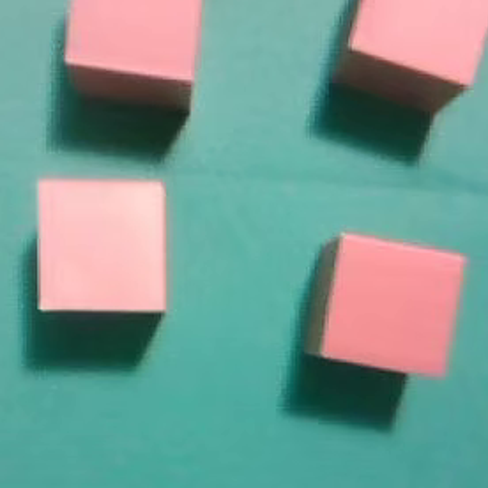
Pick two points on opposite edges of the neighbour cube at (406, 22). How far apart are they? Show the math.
Real span ≈ 3.0 cm
Endpoints: (358, 7), (481, 46)
Span in the image = √((481 - 358)² + (46 - 7)²) = 129 px
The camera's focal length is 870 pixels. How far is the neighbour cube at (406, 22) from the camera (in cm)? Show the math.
Depth = focal length × real span / span in the image = 870 × 3.0 / 129 = 20.2 cm
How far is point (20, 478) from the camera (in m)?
0.234
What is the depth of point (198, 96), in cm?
23.1
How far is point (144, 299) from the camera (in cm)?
20.3
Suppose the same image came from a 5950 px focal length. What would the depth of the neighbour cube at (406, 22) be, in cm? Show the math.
Depth = focal length × real span / span in the image = 5950 × 3.0 / 129 = 138.4 cm
